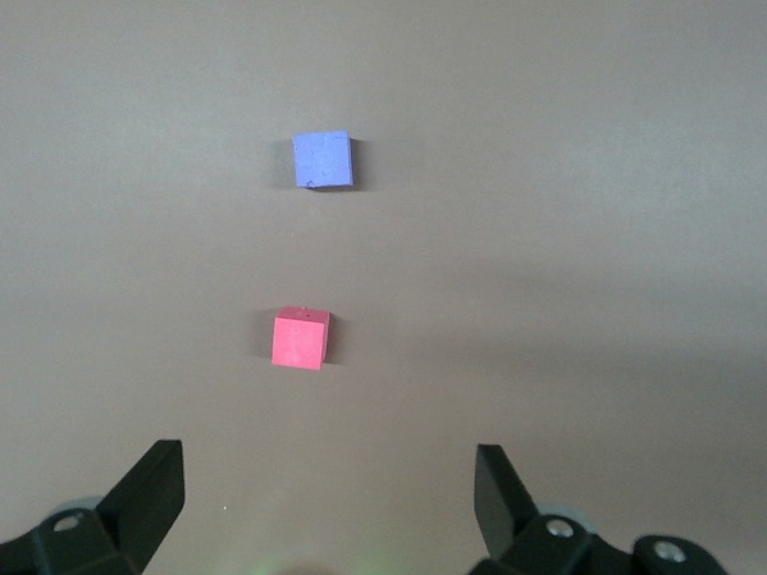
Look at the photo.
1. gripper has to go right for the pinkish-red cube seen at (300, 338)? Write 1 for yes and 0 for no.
0
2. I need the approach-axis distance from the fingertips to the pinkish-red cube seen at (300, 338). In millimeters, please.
Approximately 430 millimeters.
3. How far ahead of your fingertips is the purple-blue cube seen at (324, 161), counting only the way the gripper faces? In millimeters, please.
It's 413 millimeters.
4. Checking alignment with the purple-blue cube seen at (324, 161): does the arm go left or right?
Left, I think.
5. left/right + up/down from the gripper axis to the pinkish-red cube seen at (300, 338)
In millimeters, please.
It's 64 millimeters to the left and 40 millimeters down in the gripper's frame.
